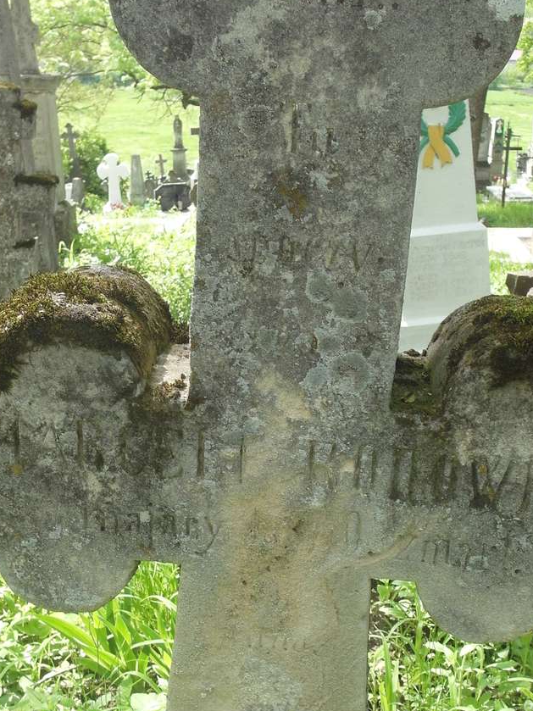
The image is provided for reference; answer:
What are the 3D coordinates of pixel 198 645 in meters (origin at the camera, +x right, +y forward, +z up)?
(-0.13, 1.86, -0.57)

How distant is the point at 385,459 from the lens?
1.73m

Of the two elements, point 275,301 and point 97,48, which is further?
point 97,48

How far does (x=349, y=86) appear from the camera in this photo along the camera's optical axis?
1565 millimetres

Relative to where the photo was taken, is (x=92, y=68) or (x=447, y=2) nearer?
(x=447, y=2)

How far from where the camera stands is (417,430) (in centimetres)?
171

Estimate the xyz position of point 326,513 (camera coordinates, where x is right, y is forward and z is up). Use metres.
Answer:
(0.11, 1.77, -0.29)

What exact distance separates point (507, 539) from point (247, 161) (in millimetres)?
813

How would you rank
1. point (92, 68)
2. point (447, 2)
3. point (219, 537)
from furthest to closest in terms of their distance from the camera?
point (92, 68) > point (219, 537) > point (447, 2)

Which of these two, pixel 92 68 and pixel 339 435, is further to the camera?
pixel 92 68

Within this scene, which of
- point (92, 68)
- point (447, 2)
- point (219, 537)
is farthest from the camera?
point (92, 68)

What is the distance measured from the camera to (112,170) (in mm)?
22088

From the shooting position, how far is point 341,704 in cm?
186

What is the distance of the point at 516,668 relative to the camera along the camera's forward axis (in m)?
3.20

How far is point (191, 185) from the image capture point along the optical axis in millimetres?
19047

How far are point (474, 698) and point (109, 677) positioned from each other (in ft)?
3.94

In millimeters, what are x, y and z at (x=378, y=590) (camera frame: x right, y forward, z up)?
(429, 3663, -900)

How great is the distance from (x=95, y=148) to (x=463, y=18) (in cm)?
2665

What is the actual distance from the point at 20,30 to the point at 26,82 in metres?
0.93

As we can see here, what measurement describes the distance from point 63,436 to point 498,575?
0.84m

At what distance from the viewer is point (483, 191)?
1784 cm

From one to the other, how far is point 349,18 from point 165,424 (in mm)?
740

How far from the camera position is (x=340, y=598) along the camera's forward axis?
1828mm
